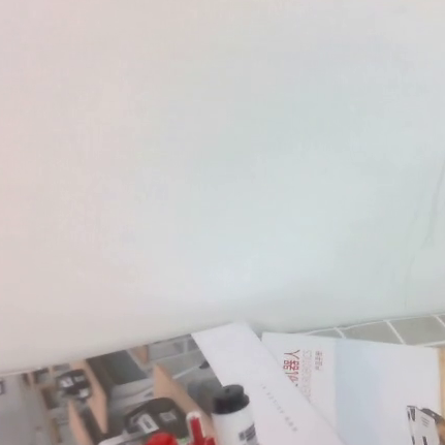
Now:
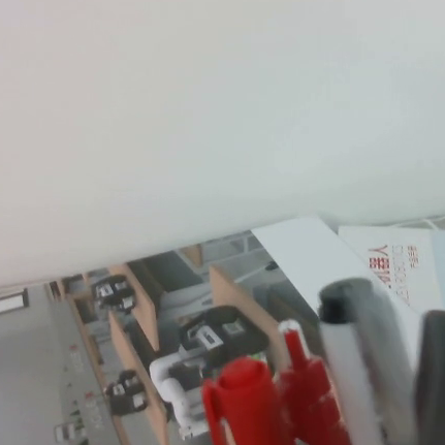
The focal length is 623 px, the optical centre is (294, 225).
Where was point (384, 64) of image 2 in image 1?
[300, 210]
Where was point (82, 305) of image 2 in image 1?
[47, 393]
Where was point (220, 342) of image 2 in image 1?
[156, 427]
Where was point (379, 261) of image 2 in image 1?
[291, 363]
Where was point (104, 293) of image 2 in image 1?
[66, 384]
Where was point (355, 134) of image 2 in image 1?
[278, 260]
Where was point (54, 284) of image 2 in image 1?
[25, 375]
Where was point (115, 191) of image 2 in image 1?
[81, 300]
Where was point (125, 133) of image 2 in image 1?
[94, 256]
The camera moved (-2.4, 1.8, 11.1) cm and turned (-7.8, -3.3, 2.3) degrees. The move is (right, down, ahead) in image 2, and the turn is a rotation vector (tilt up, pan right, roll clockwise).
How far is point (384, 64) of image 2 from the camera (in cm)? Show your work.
Match in image 1: (300, 210)
Lens distortion: small
Without the rotation = (300, 210) rotated by (7.8, 3.3, -2.3) degrees = (334, 123)
Shift in y = 123 - 64 = 59 px
Pixels from centre = 123 - 225 = -102 px
Depth = (focal length * move down - pixels from centre * move ahead) / shift = (623 * 1.8 - (-102) * 11.1) / 59 = (1121.4 - (-1132.2)) / 59 = 2253.6 / 59 = 38.2 cm
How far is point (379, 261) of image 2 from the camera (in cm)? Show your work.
Match in image 1: (291, 363)
Lens distortion: small
Without the rotation = (291, 363) rotated by (7.8, 3.3, -2.3) degrees = (330, 276)
Shift in x = 330 - 379 = -49 px
Pixels from centre = 330 - 294 = 36 px
Depth = (focal length * move right - pixels from centre * move ahead) / shift = (623 * (-2.4) - 36 * 11.1) / (-49) = (-1495.2 - 399.6) / (-49) = -1894.8 / (-49) = 38.7 cm
